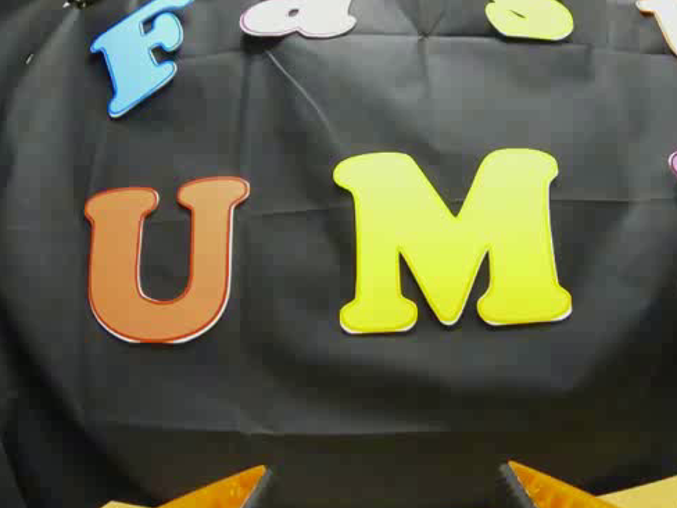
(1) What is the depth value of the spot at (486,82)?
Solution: Approximately 65.5 cm.
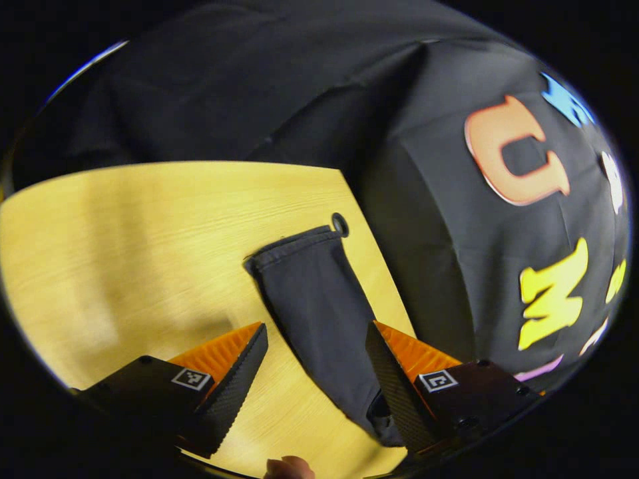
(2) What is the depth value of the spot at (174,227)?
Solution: Approximately 15.8 cm.
